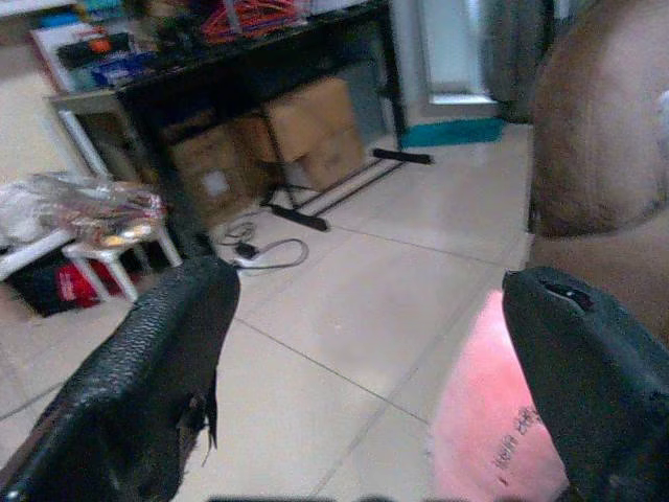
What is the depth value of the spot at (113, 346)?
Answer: 2.5 inches
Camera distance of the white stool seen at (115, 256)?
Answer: 54.1 inches
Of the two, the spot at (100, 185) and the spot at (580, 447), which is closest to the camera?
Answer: the spot at (580, 447)
